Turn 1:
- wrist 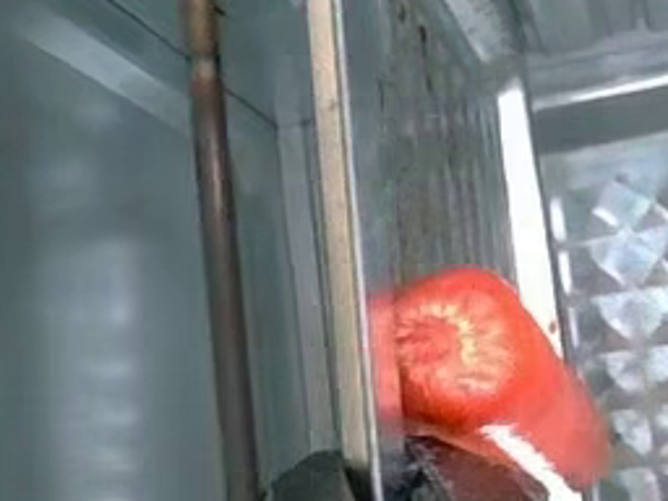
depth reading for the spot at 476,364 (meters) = 0.100
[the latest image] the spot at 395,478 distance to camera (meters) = 0.087
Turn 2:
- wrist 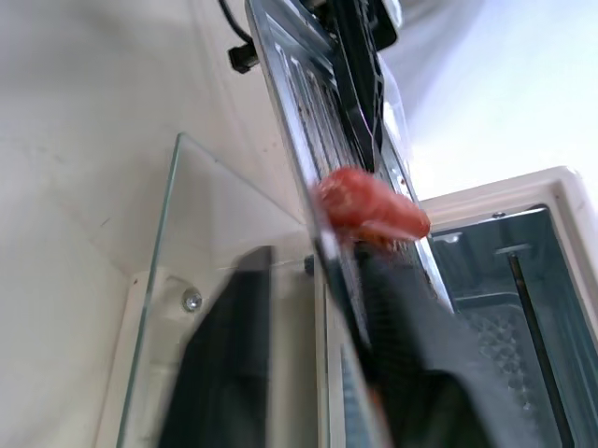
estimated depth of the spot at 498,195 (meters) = 0.247
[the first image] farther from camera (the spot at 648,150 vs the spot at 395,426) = spot at 648,150
